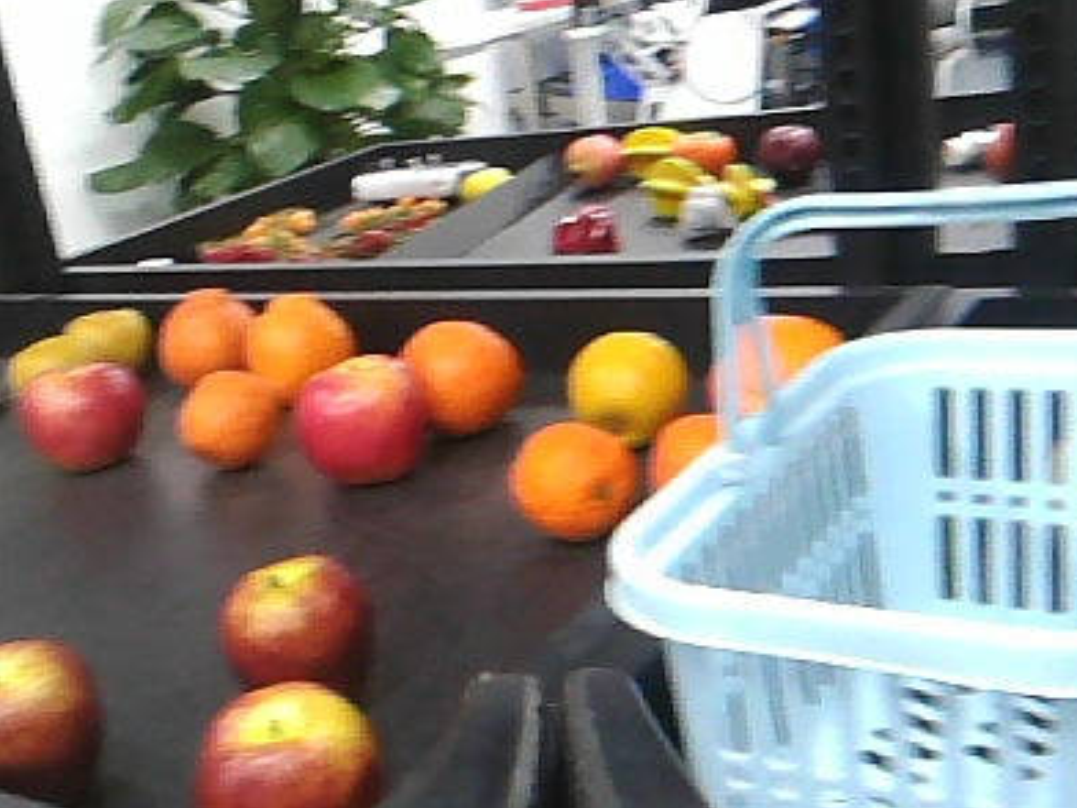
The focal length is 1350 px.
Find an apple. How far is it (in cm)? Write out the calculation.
Position in the image: (287, 779)
Opposite edges: (196, 776), (380, 776)
Apparent span = 380 − 196 = 184 px
Real span ≈ 7.2 cm
Distance from the camera = focal length × real span ÷ apparent span = 1350 × 7.2 ÷ 184 = 52.8 cm
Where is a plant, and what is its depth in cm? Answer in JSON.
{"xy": [276, 53], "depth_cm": 290.9}
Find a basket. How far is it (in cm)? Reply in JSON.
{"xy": [960, 589], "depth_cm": 66.0}
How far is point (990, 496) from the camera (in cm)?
63.7
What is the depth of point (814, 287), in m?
1.048
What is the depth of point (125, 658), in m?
0.794
